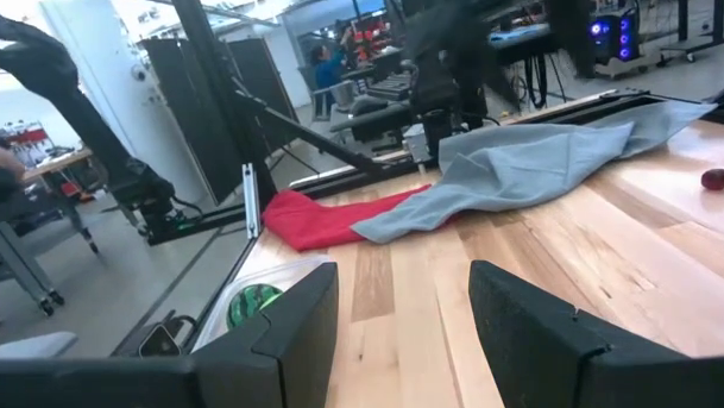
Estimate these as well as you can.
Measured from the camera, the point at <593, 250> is 14.6 inches away.
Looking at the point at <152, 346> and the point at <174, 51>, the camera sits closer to the point at <152, 346>.
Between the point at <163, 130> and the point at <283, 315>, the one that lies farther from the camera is the point at <163, 130>.
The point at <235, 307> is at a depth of 14.3 inches.
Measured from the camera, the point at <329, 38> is 174.1 inches away.
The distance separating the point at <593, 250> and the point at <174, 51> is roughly 157.8 inches.
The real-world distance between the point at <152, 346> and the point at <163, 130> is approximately 164.0 inches.
